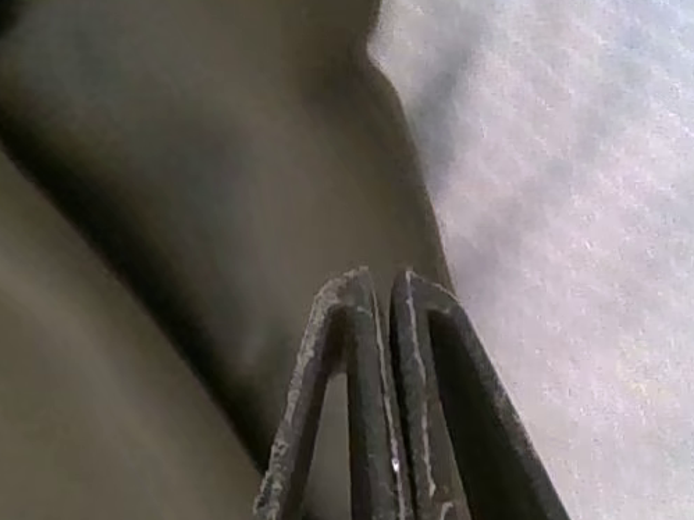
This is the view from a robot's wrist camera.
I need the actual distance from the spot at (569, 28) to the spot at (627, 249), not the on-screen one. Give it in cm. Approximately 5.6 centimetres
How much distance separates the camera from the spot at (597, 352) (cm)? Approximately 23.0 centimetres
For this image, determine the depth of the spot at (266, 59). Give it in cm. Approximately 17.1 centimetres
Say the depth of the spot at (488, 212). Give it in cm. Approximately 22.5 centimetres
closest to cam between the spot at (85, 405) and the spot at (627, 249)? The spot at (85, 405)
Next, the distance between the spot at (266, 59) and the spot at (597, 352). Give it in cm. Approximately 11.5 centimetres
